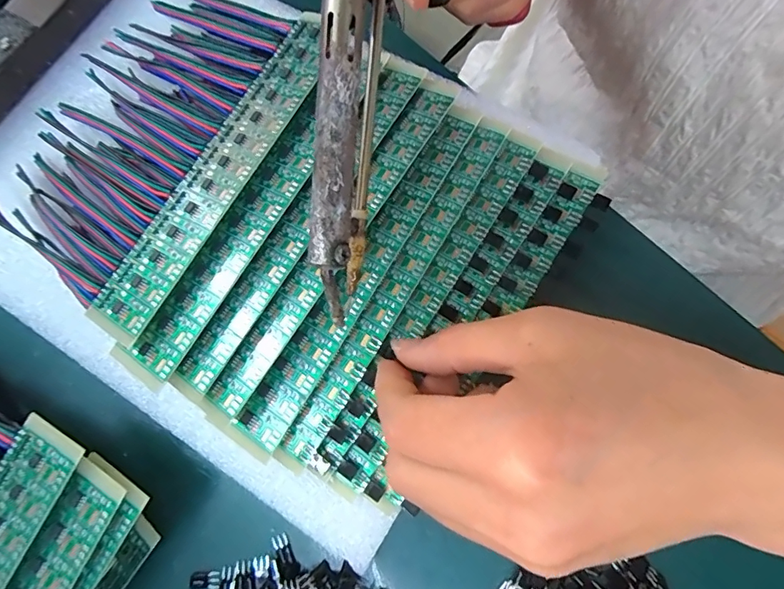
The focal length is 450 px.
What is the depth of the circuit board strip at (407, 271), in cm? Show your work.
Endpoints: (484, 119), (294, 457)
True size ≈ 15.8 cm
Apparent size = sqrt((484 - 294)^2 + (457 - 119)^2) = 388 px
Distance from the camera = focal length * true size / apparent size = 450 * 15.8 / 388 = 18.3 cm
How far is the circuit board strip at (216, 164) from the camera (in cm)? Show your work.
Endpoints: (316, 37), (105, 330)
True size ≈ 15.2 cm
Apparent size = sqrt((316 - 105)^2 + (330 - 37)^2) = 361 px
Distance from the camera = focal length * true size / apparent size = 450 * 15.2 / 361 = 18.9 cm
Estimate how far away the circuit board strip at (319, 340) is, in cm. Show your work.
Endpoints: (454, 110), (256, 439)
True size ≈ 15.5 cm
Apparent size = sqrt((454 - 256)^2 + (439 - 110)^2) = 384 px
Distance from the camera = focal length * true size / apparent size = 450 * 15.5 / 384 = 18.2 cm
